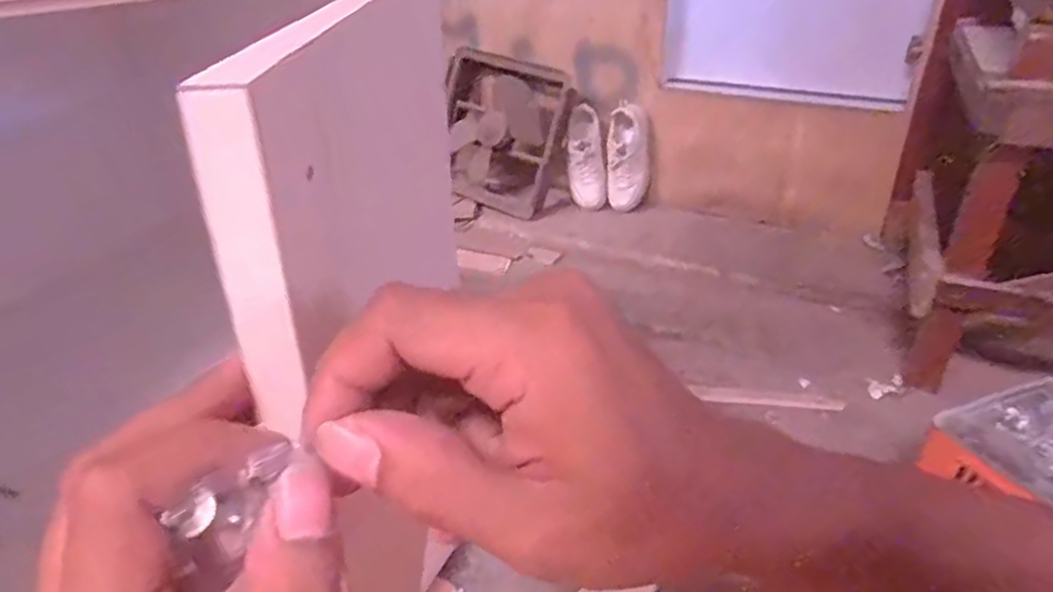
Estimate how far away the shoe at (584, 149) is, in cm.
182.3
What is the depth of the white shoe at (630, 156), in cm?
179.9
